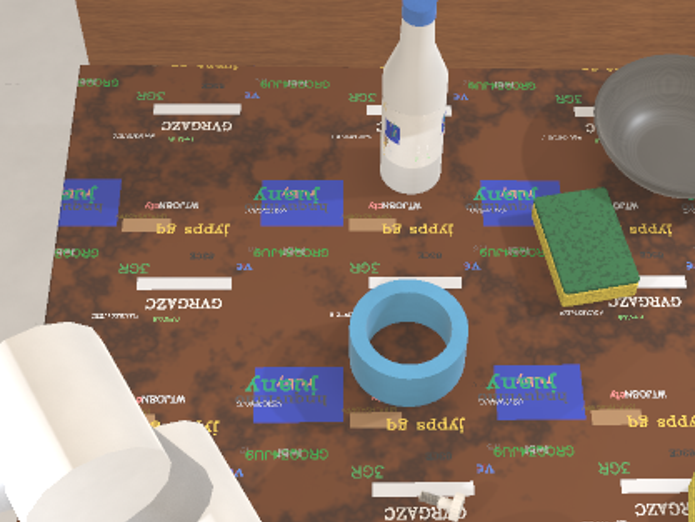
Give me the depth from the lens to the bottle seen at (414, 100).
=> About 4 ft from the camera.
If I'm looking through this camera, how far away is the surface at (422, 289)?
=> About 4 ft.
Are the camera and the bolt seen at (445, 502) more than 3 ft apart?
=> Yes
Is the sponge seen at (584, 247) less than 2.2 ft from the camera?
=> No
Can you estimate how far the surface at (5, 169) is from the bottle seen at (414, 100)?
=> Around 4 ft.
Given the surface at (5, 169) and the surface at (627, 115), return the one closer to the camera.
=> Going with the surface at (627, 115).
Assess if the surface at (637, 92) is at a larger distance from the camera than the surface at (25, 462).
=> Yes
